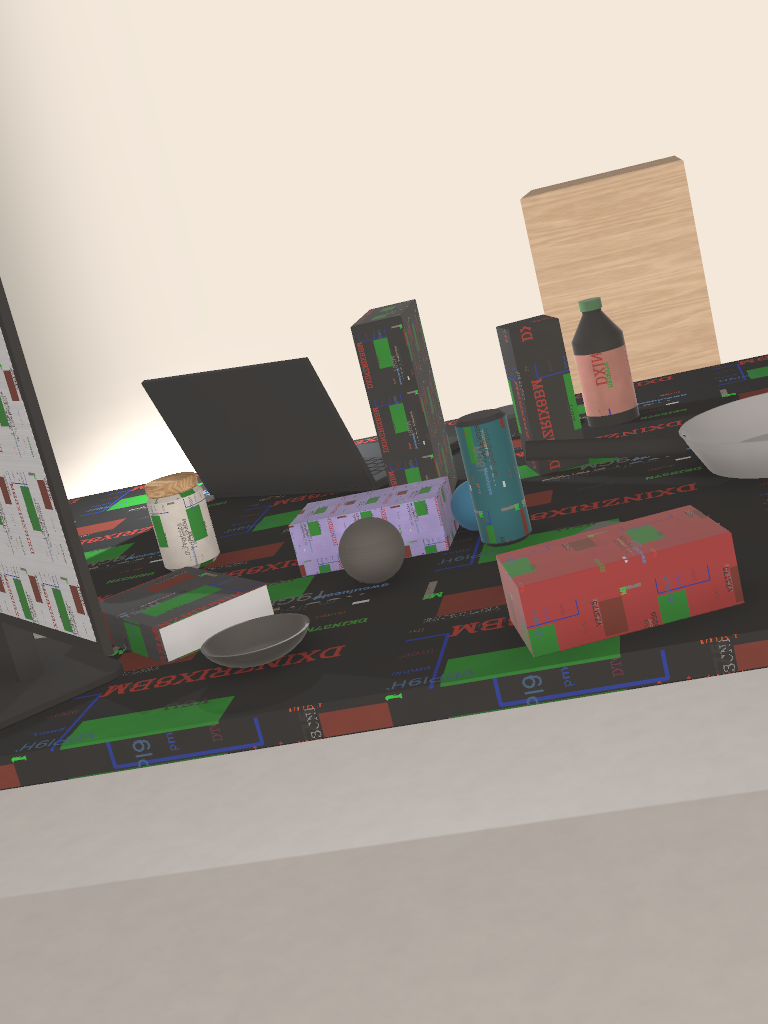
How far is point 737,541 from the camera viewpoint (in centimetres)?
124.2

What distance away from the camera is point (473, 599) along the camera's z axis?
4.146ft

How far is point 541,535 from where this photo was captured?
4.640 ft

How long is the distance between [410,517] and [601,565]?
39.8 cm

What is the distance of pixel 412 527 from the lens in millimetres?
1444

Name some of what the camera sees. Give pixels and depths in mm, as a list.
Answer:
- jar (181, 521): 1612 mm
- can (493, 477): 1388 mm

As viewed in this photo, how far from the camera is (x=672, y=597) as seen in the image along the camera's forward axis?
3.548 feet

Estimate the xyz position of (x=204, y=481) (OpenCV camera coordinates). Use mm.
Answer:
(-260, -44, 2000)

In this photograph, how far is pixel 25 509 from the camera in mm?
1118

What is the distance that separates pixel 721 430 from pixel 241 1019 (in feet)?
4.652

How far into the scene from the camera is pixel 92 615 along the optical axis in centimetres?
107.7

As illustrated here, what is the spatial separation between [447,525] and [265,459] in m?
0.491

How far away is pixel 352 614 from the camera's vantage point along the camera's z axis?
1.308m

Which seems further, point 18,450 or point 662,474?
point 662,474

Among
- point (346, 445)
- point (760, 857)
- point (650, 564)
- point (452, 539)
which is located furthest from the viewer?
point (760, 857)

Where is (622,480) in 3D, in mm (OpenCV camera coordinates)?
(268, -35, 1551)

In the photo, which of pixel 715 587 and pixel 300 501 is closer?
pixel 715 587

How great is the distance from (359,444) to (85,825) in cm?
168.8
